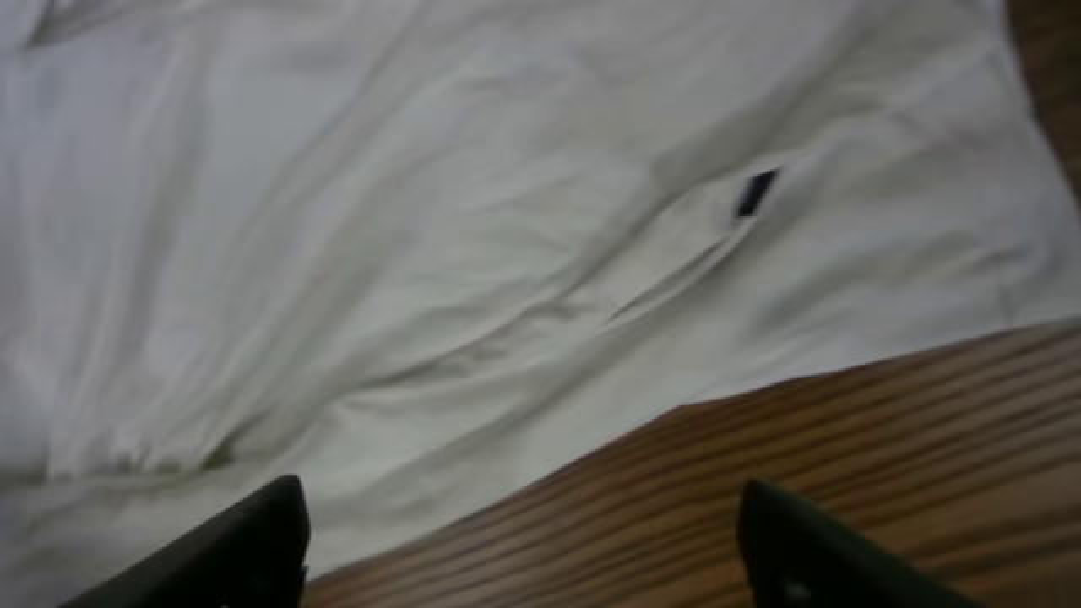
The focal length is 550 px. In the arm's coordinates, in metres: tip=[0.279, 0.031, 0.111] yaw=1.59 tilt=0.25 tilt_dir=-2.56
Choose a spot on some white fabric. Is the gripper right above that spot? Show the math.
White fabric: at (384, 262)
Where the gripper would land: (579, 325)
Error right in the image ~ -0.079 m
Error up in the image ~ 0.022 m
Image right, in the arm's axes = (cos(yaw), sin(yaw)) = (cos(1.59), sin(1.59)) = (-0.019, 1.000)
Image up, in the arm's axes = (-sin(yaw), cos(yaw)) = (-1.000, -0.019)
Move = error right * image right + error up * image up = -0.079 * (-0.019, 1.000) + 0.022 * (-1.000, -0.019) = (-0.020, -0.079) m
Target = tip + move = (0.279, 0.031) + (-0.020, -0.079) = (0.259, -0.048) m
Distance to move = sqrt((-0.020)**2 + (-0.079)**2) = 0.081 m
Lined up (within 0.02 m)? 0.081 >= 0.02, so no
